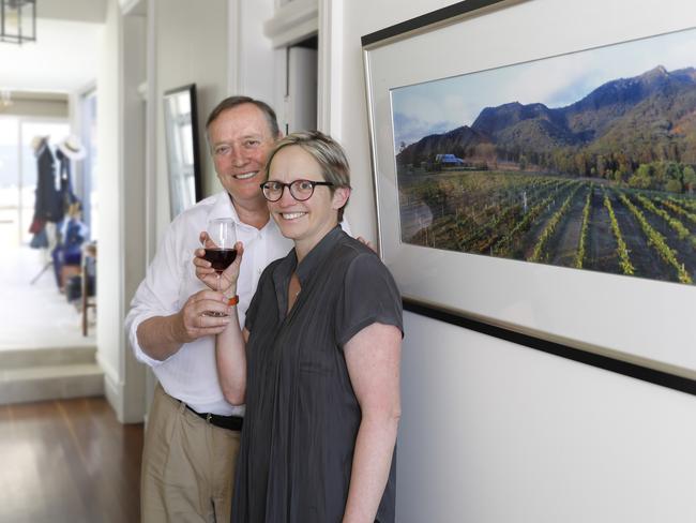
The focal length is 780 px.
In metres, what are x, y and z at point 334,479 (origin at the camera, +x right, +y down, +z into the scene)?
(-0.03, 0.45, 1.59)

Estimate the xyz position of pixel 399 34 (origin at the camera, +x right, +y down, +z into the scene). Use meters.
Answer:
(0.13, -0.55, 1.87)

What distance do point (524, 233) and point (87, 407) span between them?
564 centimetres

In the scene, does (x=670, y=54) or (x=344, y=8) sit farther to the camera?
(x=344, y=8)

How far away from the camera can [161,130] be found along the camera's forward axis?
473cm

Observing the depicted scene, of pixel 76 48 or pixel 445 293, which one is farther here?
pixel 76 48

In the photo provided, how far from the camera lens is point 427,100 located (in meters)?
1.80

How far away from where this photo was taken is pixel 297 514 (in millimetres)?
1608

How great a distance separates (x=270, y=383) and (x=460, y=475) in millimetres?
503

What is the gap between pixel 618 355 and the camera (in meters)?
1.31

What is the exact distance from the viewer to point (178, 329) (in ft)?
6.44

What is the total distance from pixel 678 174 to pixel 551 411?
1.80 feet

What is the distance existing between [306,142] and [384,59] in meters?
0.43

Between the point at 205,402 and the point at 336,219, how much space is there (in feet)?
2.55

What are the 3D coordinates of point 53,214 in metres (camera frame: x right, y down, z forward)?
(-4.53, -0.71, 11.92)

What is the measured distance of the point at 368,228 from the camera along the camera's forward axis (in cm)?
221

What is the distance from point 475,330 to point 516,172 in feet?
1.23

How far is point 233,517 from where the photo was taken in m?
1.84

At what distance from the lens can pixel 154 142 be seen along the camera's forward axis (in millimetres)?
4859

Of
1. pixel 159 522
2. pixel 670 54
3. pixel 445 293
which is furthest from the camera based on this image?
pixel 159 522

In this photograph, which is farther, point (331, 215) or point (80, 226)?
point (80, 226)

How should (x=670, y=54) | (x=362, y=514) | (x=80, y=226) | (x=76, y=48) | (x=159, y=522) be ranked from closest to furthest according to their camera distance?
(x=670, y=54) → (x=362, y=514) → (x=159, y=522) → (x=76, y=48) → (x=80, y=226)

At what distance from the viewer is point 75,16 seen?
6582 millimetres
